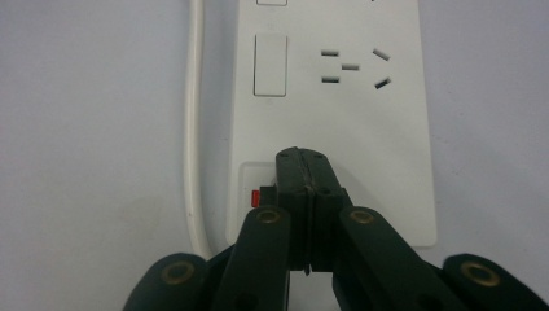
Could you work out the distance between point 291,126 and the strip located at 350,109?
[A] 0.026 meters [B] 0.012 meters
[A] 0.026 meters

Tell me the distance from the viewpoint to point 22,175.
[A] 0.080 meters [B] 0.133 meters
[B] 0.133 meters

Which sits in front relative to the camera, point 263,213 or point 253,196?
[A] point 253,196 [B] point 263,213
[B] point 263,213

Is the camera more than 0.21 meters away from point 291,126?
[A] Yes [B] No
[B] No

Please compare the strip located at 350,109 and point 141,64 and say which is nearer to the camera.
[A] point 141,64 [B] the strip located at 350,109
[B] the strip located at 350,109

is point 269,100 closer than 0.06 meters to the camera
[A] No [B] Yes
[A] No

